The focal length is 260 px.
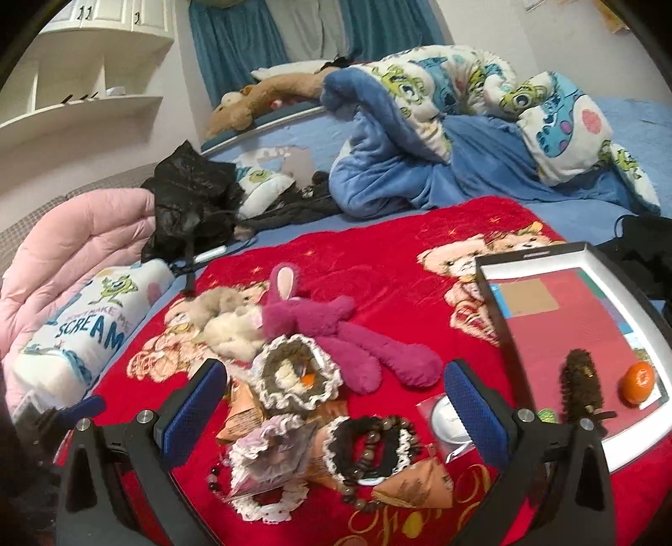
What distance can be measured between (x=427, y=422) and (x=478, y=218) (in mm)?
509

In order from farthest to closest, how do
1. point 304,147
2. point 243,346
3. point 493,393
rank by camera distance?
point 304,147
point 243,346
point 493,393

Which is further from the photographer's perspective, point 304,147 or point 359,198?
point 304,147

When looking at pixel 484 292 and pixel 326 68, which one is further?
pixel 326 68

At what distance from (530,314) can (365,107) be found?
2.361 feet

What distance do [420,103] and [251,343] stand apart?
0.778 metres

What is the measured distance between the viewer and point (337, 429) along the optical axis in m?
0.171

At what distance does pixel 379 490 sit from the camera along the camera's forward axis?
135 millimetres

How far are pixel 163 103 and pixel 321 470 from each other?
1.913m

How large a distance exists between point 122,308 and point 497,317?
75.5 centimetres

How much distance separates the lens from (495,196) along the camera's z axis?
59.5 centimetres

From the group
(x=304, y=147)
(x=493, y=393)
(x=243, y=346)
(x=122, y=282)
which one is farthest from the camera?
(x=304, y=147)

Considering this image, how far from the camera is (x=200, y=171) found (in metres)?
1.039

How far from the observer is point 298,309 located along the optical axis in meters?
0.286

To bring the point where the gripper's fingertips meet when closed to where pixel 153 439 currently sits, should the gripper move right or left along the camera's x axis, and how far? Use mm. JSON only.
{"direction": "left", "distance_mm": 58}

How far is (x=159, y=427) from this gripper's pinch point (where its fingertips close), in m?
0.091

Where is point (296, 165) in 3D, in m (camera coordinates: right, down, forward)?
(-0.196, -0.608, 1.209)

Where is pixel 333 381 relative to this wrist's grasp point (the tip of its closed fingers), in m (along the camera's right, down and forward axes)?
(-0.002, 0.043, 0.074)

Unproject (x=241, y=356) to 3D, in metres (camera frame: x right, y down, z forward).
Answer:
(-0.123, 0.094, 0.316)

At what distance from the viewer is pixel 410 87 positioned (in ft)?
1.948

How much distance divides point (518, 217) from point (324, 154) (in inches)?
38.09

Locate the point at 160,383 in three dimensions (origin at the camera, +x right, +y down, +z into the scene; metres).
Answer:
(-0.262, 0.147, 0.304)

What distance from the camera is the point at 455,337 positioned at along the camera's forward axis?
26.0 centimetres

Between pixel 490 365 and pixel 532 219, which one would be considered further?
pixel 532 219

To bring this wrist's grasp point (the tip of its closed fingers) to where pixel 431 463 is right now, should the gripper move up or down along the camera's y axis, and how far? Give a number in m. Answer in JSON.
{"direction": "down", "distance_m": 0.071}

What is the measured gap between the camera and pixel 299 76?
3.040 ft

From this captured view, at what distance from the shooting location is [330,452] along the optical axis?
0.528 feet
